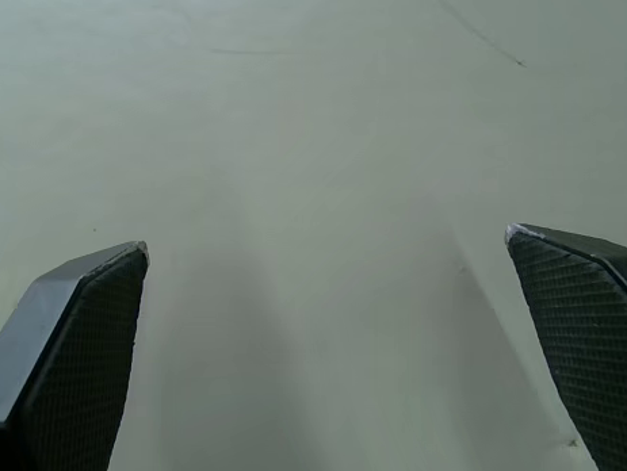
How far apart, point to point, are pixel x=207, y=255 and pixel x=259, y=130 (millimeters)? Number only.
36
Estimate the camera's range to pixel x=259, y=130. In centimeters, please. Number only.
13.1
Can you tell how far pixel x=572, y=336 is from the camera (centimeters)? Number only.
8.5
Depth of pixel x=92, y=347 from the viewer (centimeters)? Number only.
7.3
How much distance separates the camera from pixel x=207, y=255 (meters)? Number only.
0.115
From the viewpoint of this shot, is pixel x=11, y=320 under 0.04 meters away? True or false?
False.
